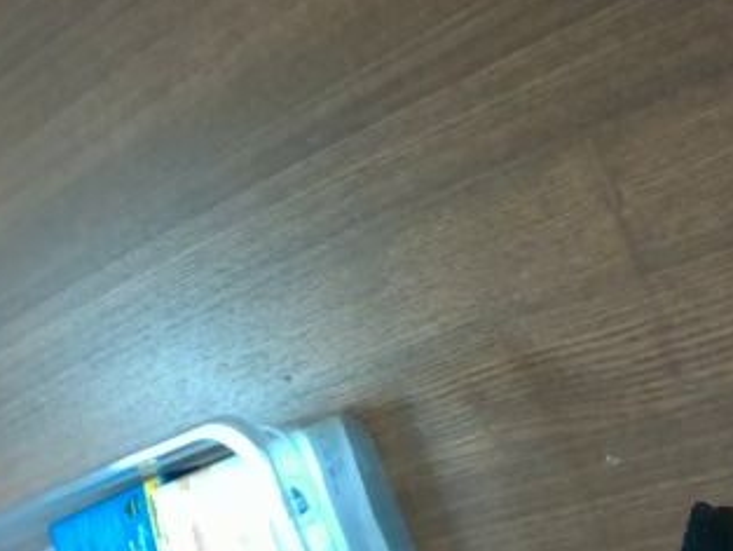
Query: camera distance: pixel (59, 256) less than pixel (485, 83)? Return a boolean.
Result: False
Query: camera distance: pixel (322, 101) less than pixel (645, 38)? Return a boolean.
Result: False
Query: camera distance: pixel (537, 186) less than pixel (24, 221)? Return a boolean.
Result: True
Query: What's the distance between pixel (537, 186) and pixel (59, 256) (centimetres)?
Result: The vector from pixel (537, 186) to pixel (59, 256) has a length of 25.7 centimetres.
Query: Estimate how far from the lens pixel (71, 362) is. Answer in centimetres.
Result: The range from the camera to pixel (71, 362) is 40.0 centimetres.
